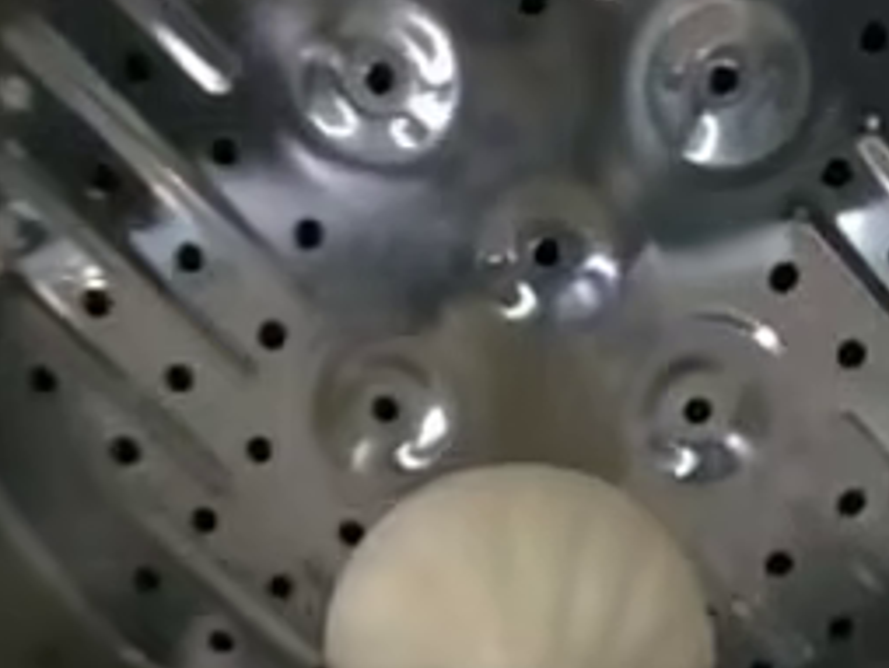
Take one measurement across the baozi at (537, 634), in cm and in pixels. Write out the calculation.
True size ≈ 7.6 cm
Opposite edges: (327, 634), (712, 634)
Size in pixels = 712 - 327 = 385 px
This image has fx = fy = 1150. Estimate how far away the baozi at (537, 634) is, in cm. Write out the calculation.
Distance = focal length * true size / size in pixels = 1150 * 7.6 / 385 = 22.7 cm
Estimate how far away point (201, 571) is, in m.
0.282
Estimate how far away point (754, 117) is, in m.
0.243
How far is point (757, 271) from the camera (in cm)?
25.4
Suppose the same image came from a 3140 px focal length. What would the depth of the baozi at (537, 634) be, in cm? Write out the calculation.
Distance = focal length * true size / size in pixels = 3140 * 7.6 / 385 = 62.0 cm
